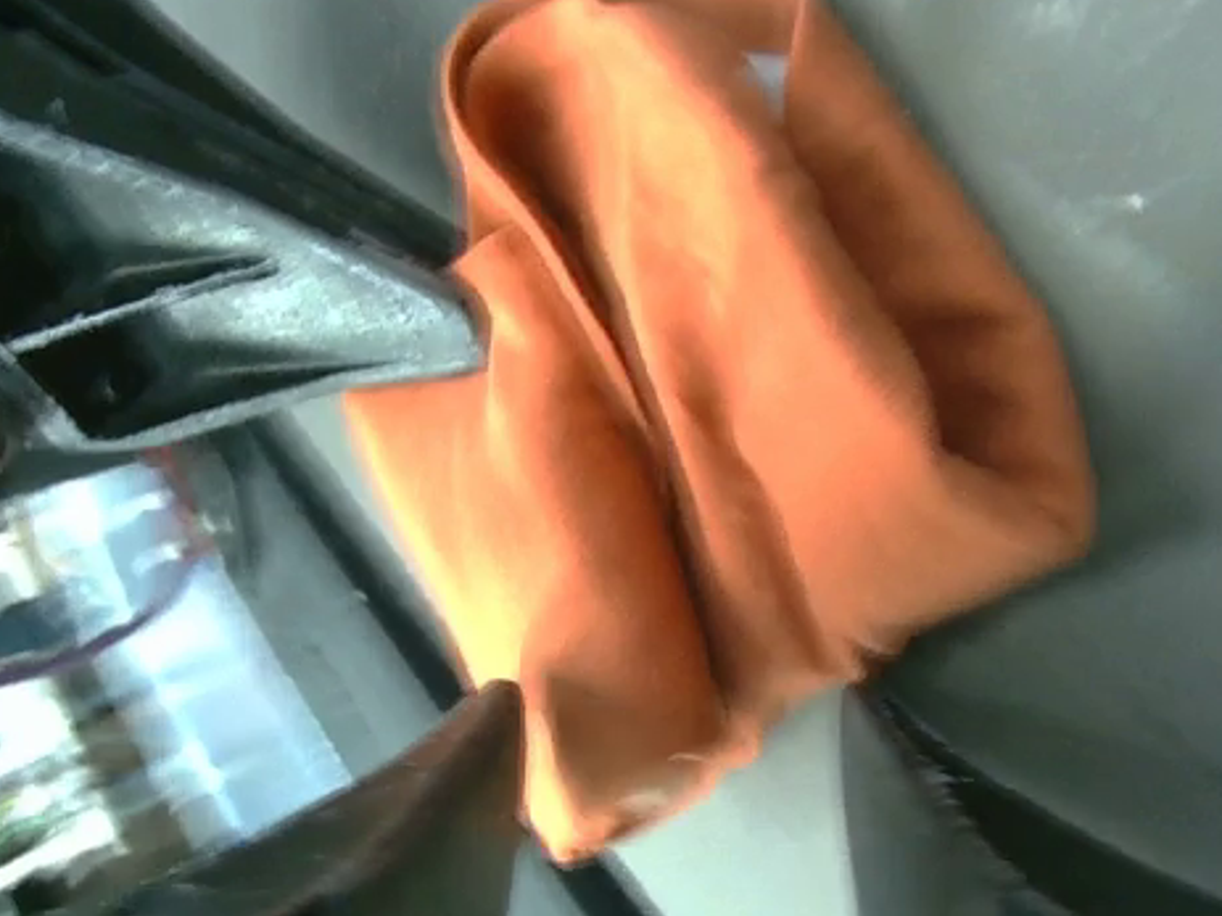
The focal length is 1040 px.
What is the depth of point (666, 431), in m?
0.142
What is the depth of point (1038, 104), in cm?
9.8
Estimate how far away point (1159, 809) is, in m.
0.116
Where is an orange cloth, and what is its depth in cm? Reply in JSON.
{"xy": [766, 434], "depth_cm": 12.3}
